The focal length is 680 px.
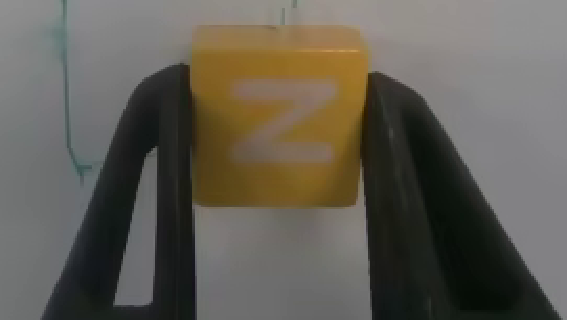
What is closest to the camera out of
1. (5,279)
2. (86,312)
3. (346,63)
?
(86,312)

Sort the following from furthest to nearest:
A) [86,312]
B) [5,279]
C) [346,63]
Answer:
[5,279]
[346,63]
[86,312]

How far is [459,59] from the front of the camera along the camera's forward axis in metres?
0.151

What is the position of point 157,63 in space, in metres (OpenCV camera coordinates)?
(-0.027, -0.021, 0.143)

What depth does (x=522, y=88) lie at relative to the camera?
6.14 inches

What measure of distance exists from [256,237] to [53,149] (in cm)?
5.2

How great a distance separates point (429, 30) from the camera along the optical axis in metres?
0.147

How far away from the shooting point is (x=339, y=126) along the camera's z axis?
122 millimetres

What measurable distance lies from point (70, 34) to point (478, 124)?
0.303 ft

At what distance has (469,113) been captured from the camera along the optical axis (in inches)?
6.18

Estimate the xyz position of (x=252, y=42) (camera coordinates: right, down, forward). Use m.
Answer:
(-0.006, -0.021, 0.119)

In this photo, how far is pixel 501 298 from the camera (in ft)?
0.288

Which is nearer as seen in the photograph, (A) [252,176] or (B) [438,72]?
(A) [252,176]

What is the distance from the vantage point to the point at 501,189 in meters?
0.166

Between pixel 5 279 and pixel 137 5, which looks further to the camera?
pixel 5 279

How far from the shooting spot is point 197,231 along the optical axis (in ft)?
0.529

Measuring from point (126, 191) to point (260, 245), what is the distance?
0.067 m

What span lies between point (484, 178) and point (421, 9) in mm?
45

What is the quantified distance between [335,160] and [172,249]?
0.147 ft

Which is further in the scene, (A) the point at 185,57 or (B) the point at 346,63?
(A) the point at 185,57

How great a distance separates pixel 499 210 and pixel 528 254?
0.052 ft

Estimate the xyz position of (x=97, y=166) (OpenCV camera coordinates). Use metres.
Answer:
(-0.042, 0.001, 0.151)

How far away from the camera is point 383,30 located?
0.479ft
